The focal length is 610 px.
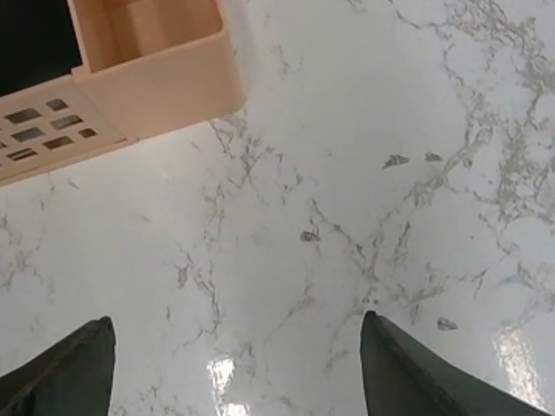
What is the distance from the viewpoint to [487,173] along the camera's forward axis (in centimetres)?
33.5

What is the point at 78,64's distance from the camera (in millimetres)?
323

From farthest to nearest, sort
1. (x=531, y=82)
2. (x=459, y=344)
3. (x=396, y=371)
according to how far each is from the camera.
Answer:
(x=531, y=82) → (x=459, y=344) → (x=396, y=371)

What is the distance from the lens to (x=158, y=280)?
1.081ft

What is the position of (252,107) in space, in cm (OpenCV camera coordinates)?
(-1.4, -5.6, 34.7)

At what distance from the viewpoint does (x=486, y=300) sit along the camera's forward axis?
0.322m

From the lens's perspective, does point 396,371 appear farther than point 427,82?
No

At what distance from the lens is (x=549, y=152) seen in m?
0.336

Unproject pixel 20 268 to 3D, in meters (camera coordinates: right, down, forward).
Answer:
(-0.146, 0.034, 0.333)

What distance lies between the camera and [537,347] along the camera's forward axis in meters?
0.316

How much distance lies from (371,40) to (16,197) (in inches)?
8.71

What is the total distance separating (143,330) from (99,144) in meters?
0.106

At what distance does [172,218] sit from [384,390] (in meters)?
0.230

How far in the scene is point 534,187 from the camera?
13.09 inches

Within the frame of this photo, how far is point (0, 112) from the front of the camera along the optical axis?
266mm

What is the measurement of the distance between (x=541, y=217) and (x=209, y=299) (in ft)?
0.599

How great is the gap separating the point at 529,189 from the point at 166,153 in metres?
0.199

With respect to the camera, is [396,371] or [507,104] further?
[507,104]

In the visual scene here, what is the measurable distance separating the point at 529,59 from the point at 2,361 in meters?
0.336

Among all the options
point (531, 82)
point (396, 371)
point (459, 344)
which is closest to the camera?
point (396, 371)

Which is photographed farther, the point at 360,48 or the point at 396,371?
the point at 360,48

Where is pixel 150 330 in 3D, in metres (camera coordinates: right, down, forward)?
(-0.069, 0.067, 0.324)

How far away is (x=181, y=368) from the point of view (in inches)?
12.58
